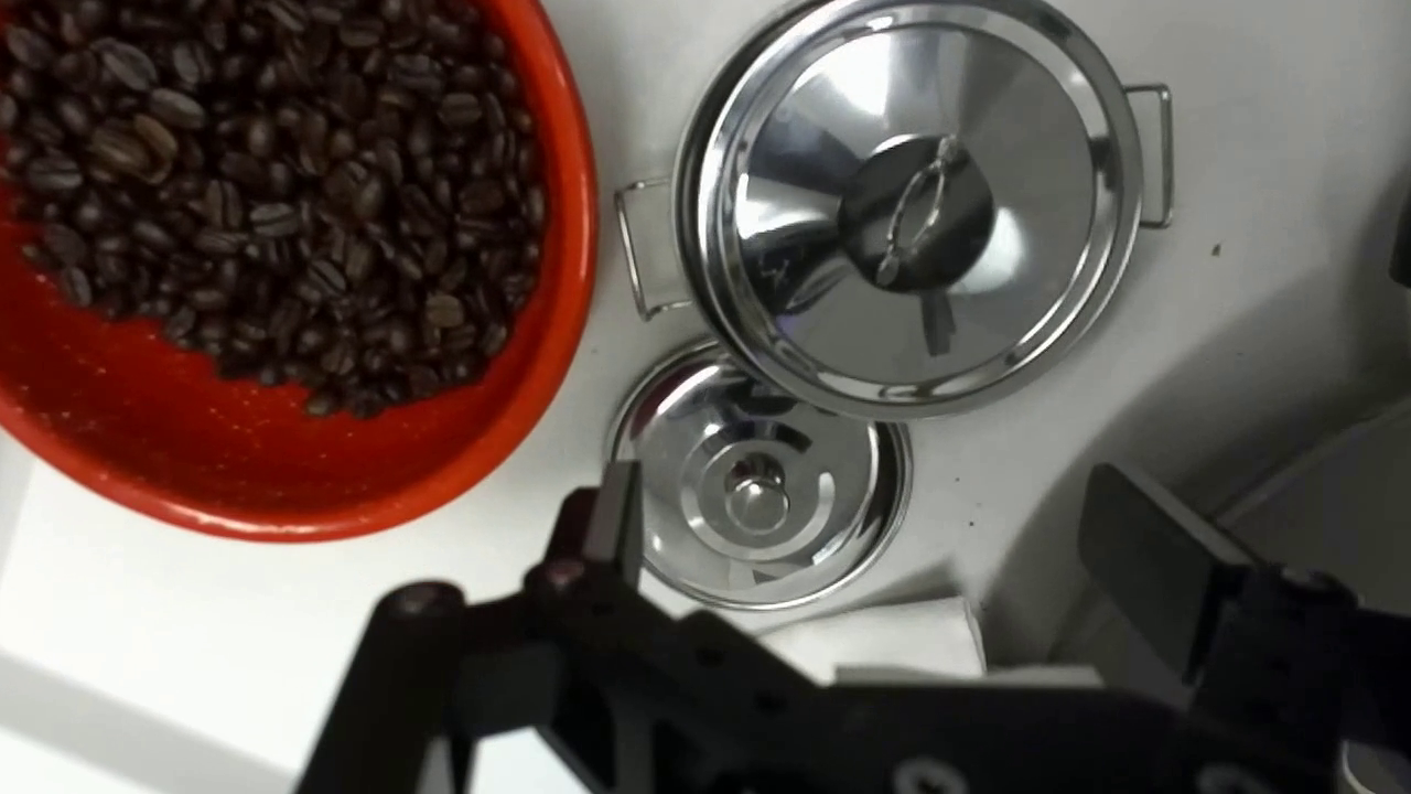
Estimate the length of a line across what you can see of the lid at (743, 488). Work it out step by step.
True size ≈ 8.6 cm
Opposite edges: (615, 430), (879, 549)
Size in the image = √((879 - 615)² + (549 - 430)²) = 290 px
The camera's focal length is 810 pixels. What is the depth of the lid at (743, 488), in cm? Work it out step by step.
Depth = focal length · true size / size in the image = 810 · 8.6 / 290 = 24.0 cm
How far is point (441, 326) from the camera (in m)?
0.213
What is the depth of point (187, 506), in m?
0.198
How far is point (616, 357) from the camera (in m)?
0.232
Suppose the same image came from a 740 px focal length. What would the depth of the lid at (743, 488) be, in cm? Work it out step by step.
Depth = focal length · true size / size in the image = 740 · 8.6 / 290 = 21.9 cm
